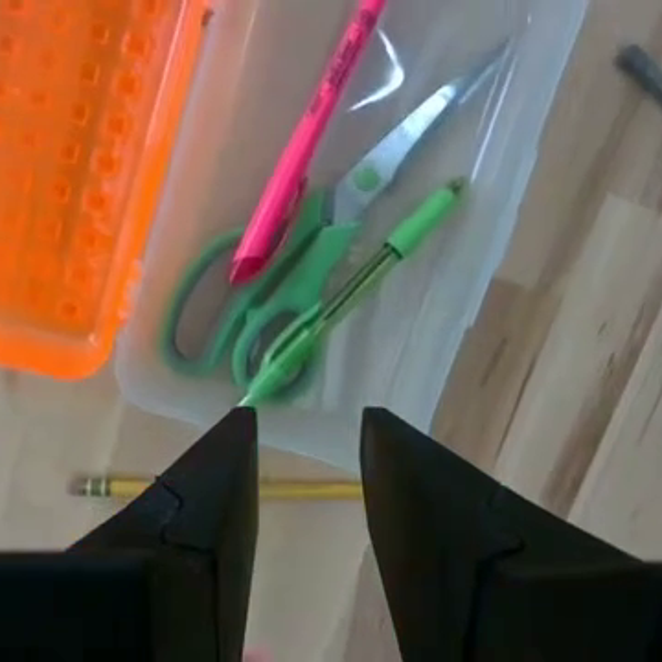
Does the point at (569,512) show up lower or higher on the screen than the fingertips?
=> lower
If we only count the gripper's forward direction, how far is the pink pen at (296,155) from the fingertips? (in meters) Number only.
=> 0.158
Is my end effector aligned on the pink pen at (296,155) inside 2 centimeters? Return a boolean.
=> false
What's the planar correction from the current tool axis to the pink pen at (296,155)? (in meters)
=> right 0.003, up 0.042
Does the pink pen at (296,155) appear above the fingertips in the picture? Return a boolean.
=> true
